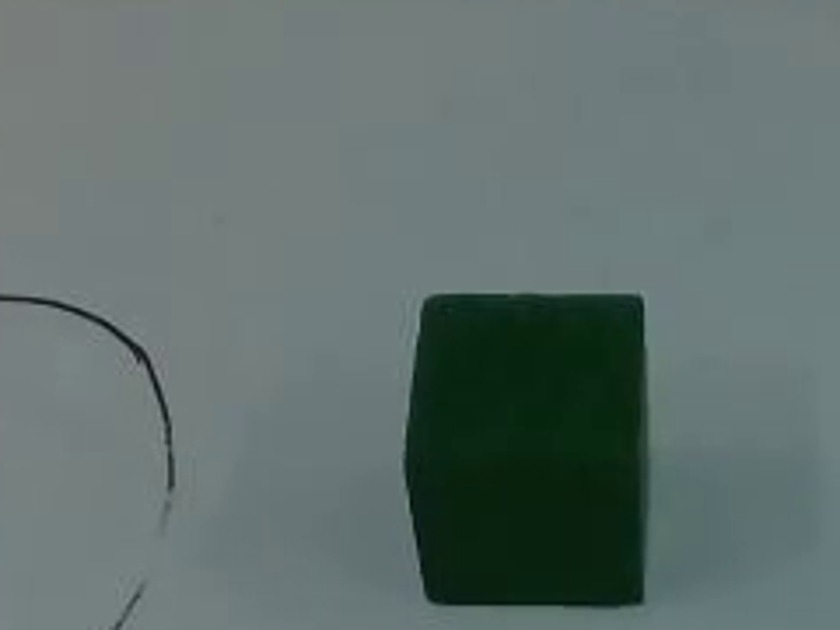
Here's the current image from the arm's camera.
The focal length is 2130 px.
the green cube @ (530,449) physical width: 4.8 centimeters.
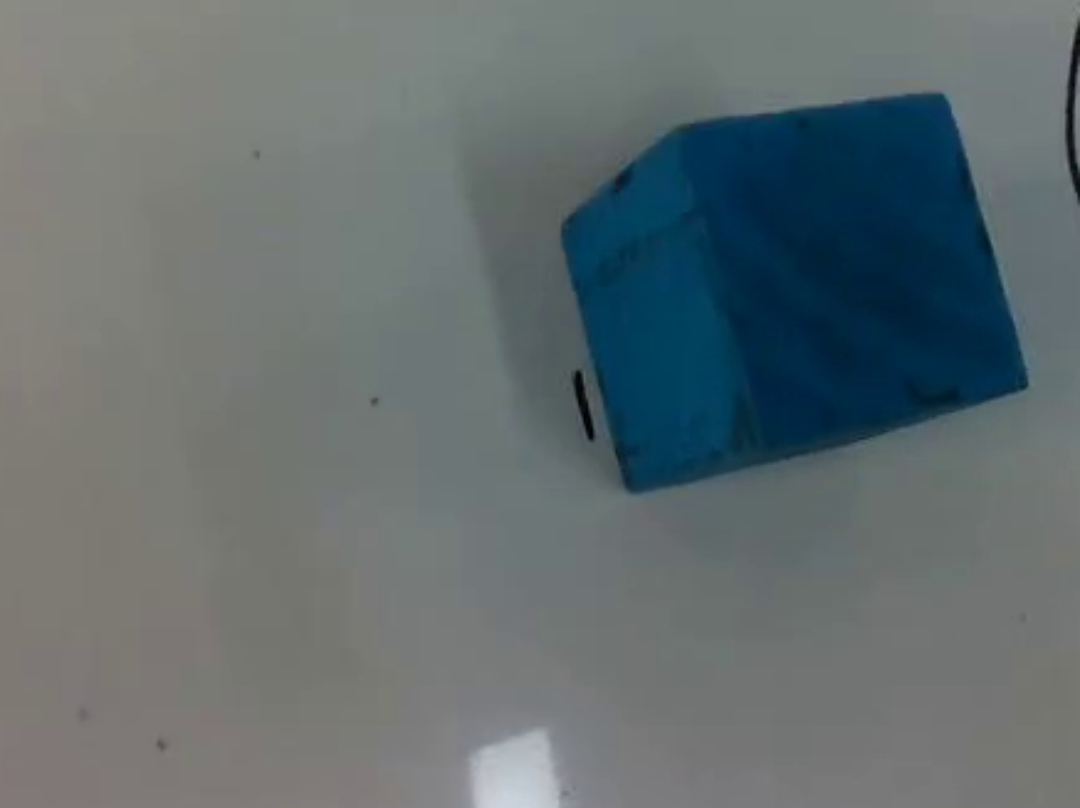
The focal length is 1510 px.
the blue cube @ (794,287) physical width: 6.9 centimeters.
